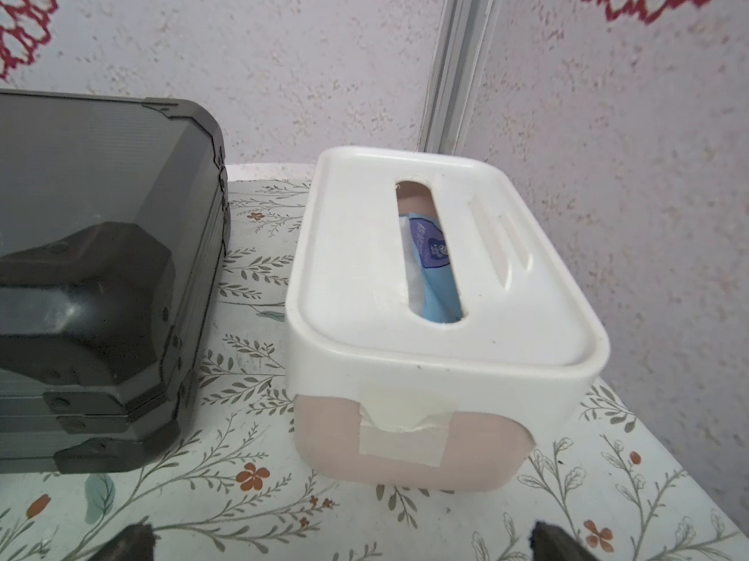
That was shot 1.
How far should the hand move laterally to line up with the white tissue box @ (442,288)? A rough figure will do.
right: 5 centimetres
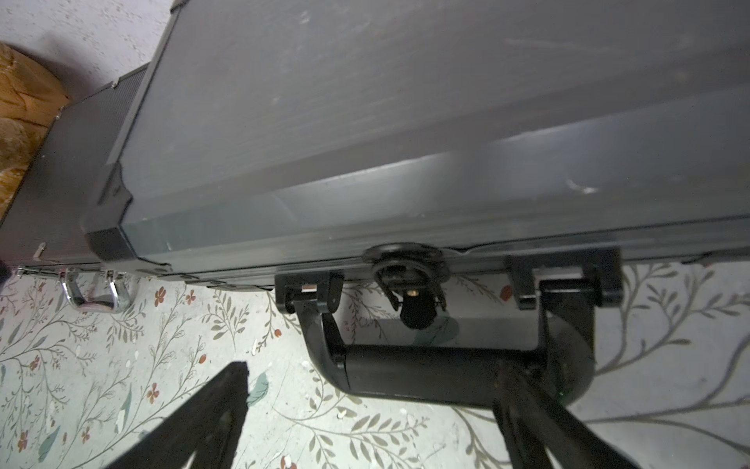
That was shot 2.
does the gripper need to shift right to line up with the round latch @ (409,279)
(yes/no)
yes
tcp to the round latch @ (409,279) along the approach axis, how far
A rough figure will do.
approximately 3 centimetres
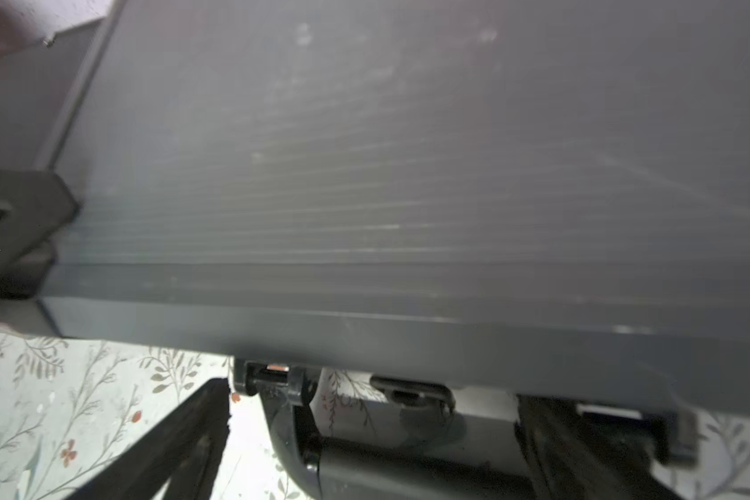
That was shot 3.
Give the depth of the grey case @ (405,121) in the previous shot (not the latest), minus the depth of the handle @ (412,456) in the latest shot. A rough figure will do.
-4 centimetres
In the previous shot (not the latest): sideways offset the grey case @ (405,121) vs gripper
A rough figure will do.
right: 1 centimetre
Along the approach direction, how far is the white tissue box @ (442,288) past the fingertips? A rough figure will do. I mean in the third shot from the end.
approximately 11 centimetres
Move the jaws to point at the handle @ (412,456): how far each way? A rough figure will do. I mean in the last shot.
right: 2 centimetres, then down: 5 centimetres
